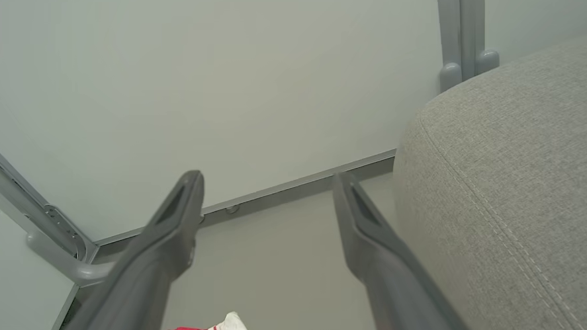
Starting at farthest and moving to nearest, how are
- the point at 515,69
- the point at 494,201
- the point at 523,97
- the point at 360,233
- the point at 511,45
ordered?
the point at 511,45 > the point at 515,69 > the point at 523,97 > the point at 494,201 > the point at 360,233

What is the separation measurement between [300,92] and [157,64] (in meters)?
0.287

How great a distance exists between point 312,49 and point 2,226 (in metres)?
0.723

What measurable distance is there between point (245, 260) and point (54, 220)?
51.5cm

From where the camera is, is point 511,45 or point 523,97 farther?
point 511,45

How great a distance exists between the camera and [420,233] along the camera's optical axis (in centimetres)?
36.7

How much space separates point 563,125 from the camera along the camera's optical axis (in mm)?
283

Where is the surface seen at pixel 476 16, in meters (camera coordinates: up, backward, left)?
(0.268, -0.607, -0.327)

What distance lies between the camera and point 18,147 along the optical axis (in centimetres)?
66.2

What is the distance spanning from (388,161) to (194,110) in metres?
0.482

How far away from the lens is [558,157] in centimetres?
26.5

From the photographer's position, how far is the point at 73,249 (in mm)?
804

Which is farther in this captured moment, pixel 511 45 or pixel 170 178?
pixel 170 178

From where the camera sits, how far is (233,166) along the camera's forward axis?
0.752 meters

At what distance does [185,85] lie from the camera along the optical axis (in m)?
0.626

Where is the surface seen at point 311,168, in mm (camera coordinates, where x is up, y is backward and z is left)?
(-8, -775, -40)

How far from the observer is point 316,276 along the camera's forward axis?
26.13 inches

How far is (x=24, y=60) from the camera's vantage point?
0.555 m

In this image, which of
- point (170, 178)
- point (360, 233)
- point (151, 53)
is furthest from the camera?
point (170, 178)

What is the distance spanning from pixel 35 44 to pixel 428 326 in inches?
29.18

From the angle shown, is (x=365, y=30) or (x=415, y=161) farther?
(x=365, y=30)

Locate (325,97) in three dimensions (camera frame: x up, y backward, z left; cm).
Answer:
(13.8, -67.3, -6.5)

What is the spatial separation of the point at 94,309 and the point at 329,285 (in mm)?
623
